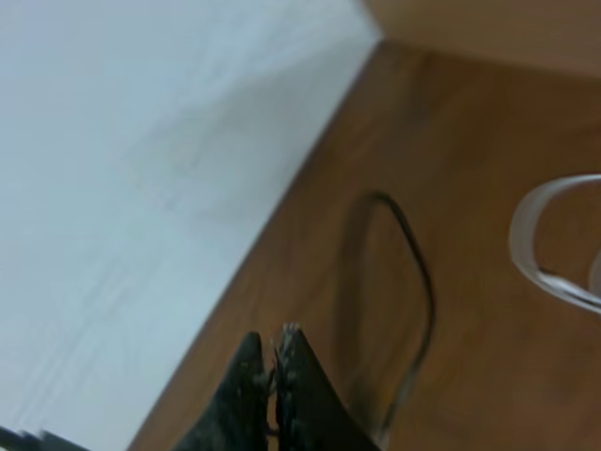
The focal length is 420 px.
Q1. Quick one: the spot at (499, 337) nearer the lens than the spot at (382, 217)?
A1. yes

Q2. Calculate the distance from the spot at (382, 217) to the spot at (476, 102).
A2. about 13.9 centimetres

Q3. is the spot at (425, 88) further away than 80 centimetres from cam
A3. no

Q4. Looking at this photo, what's the depth of the spot at (231, 73)?
A4. about 39.3 centimetres

Q5. how far away is the spot at (315, 346) from the camera in this shot
A5. about 41.5 centimetres

